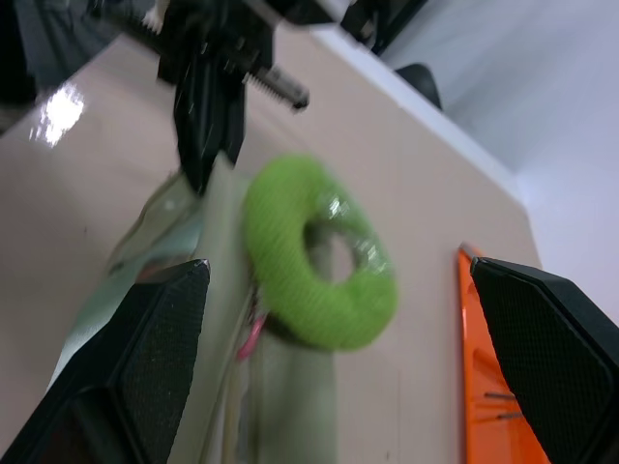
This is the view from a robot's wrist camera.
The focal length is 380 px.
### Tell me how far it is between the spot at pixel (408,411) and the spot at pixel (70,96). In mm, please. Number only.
402

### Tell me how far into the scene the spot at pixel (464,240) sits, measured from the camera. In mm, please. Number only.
592

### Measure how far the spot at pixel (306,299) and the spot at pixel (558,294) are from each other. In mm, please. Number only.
79

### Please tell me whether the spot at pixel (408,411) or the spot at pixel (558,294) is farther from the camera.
spot at pixel (408,411)

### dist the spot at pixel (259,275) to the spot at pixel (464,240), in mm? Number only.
524

